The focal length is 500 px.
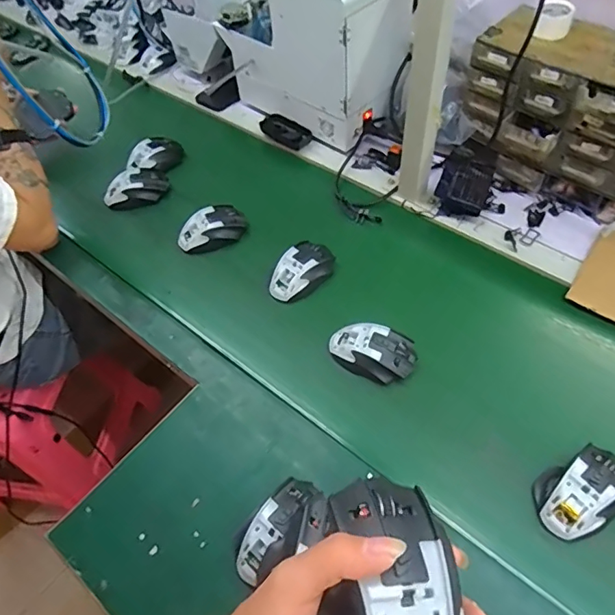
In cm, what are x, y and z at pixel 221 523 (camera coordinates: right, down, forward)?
(-10.1, 25.4, 59.0)

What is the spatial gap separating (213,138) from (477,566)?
35.33 inches

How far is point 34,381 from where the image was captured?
1007mm

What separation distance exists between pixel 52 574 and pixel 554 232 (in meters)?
1.408

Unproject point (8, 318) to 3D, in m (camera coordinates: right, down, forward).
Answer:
(-0.551, 0.021, 0.925)

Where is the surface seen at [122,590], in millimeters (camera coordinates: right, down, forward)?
(-204, 313, 554)

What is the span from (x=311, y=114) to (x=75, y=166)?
1.759 ft

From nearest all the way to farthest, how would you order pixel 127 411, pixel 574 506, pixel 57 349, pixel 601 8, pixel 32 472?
pixel 574 506 < pixel 601 8 < pixel 57 349 < pixel 32 472 < pixel 127 411

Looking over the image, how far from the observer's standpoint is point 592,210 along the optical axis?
2.689 feet

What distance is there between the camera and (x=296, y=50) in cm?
88.1

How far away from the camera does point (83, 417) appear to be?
153.7 centimetres

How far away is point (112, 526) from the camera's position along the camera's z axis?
1.944ft

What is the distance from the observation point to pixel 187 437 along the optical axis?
2.138 feet

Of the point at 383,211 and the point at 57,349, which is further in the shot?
the point at 57,349

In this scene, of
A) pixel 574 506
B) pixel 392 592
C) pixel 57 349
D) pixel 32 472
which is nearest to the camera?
pixel 392 592

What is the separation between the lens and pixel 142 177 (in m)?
0.930

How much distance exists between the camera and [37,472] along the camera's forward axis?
3.923 feet

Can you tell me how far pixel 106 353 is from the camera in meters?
1.539

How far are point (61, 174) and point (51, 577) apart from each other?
1006 millimetres

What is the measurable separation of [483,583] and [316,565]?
37.9cm

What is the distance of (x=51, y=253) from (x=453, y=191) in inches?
27.60

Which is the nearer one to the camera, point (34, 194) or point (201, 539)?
point (201, 539)
